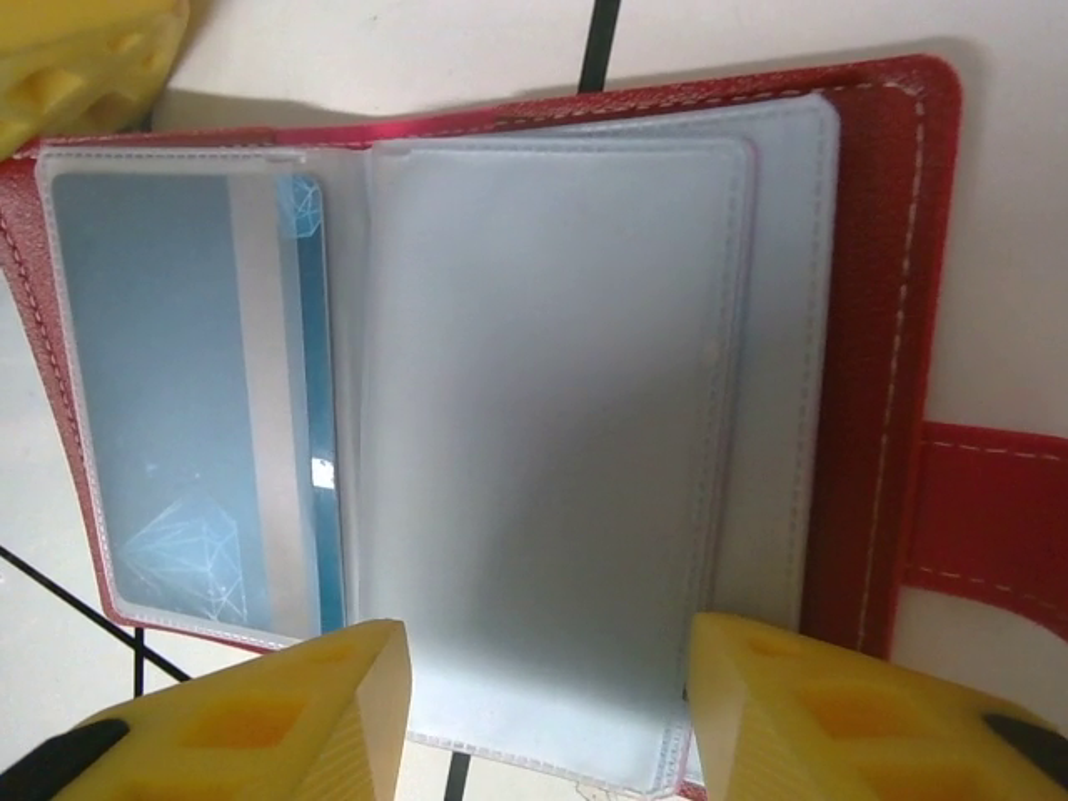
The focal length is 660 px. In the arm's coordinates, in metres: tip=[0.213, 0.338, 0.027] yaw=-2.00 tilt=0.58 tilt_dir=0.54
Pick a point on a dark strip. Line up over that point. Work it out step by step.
Dark strip: pixel (27, 568)
Spot straight below the gripper: (574, 624)
Offset right in the picture ≈ -0.185 m
Offset up in the picture ≈ -0.026 m (measured parallel to the ground, though from here the point appears above the landing spot)
Picture right, in the arm's axes = (cos(yaw), sin(yaw)) = (cos(-2.00), sin(-2.00)) = (-0.416, -0.909)
Picture up, in the arm's axes = (-sin(yaw), cos(yaw)) = (0.909, -0.416)
Move = offset right × picture right + offset up × picture up = -0.185 × (-0.416, -0.909) + (-0.026) × (0.909, -0.416) = (0.053, 0.179) m
Target = tip + move = (0.213, 0.338) + (0.053, 0.179) = (0.266, 0.517) m
Distance to move = √(0.053² + 0.179²) = 0.187 m
Lined up before the move (within 0.02 m)? 0.187 ≥ 0.02, so no
